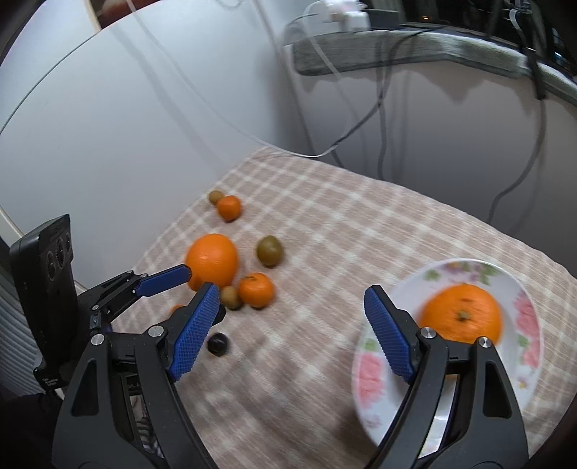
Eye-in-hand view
camera range to the surface at (140, 76):
23.1 cm
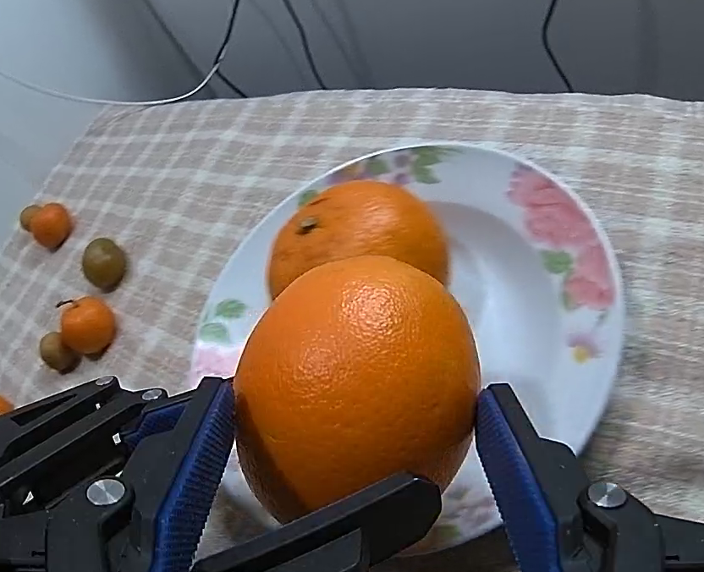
camera range to the surface at (214, 417):
10.6 cm
